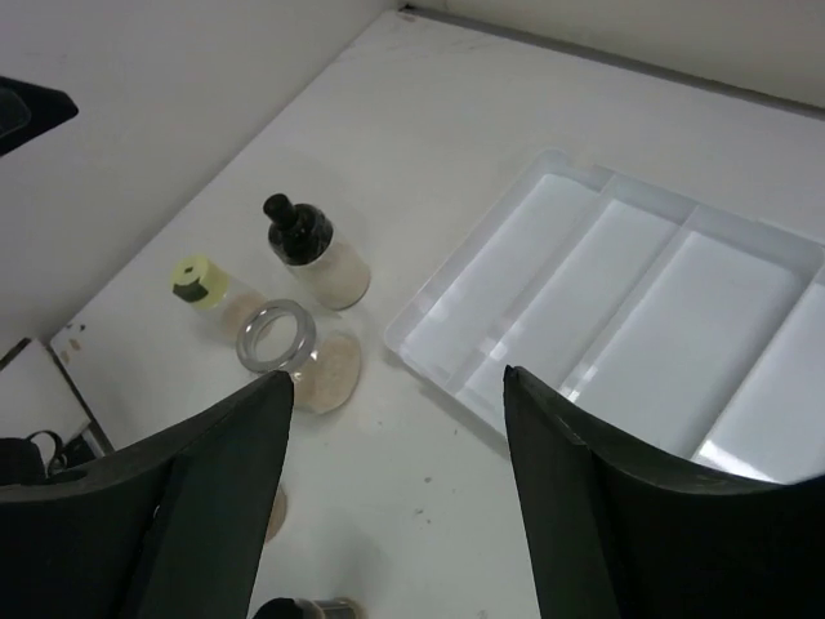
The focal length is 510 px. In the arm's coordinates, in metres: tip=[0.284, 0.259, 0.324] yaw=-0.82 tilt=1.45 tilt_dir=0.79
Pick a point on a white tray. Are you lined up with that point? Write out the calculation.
White tray: at (668, 310)
Spot straight below the gripper: (527, 538)
Offset right in the picture ≈ 0.142 m
Offset up in the picture ≈ 0.171 m
Picture right, in the arm's axes = (cos(yaw), sin(yaw)) = (cos(-0.82), sin(-0.82)) = (0.682, -0.731)
Picture up, in the arm's axes = (-sin(yaw), cos(yaw)) = (0.731, 0.682)
Move = offset right × picture right + offset up × picture up = 0.142 × (0.682, -0.731) + 0.171 × (0.731, 0.682) = (0.222, 0.013) m
New position = tip + move = (0.284, 0.259) + (0.222, 0.013) = (0.506, 0.272) m
Length of the move = √(0.222² + 0.013²) = 0.222 m
Lined up (within 0.02 m)? 0.222 ≥ 0.02, so no
